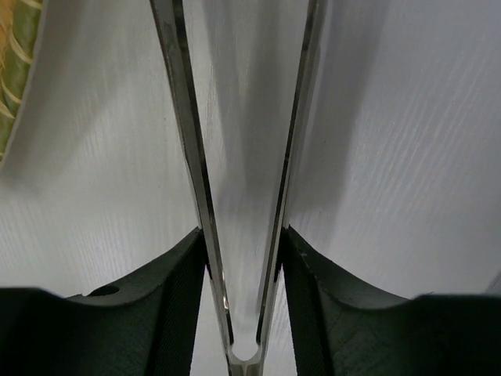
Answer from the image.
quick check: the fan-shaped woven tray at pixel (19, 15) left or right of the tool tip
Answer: Left.
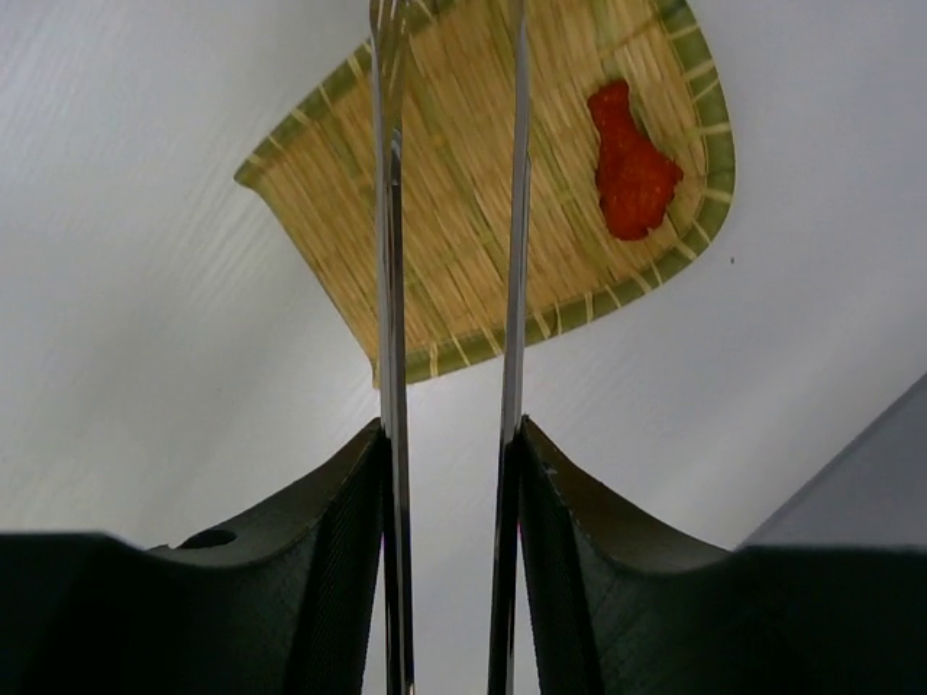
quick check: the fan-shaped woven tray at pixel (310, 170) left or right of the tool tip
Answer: Left.
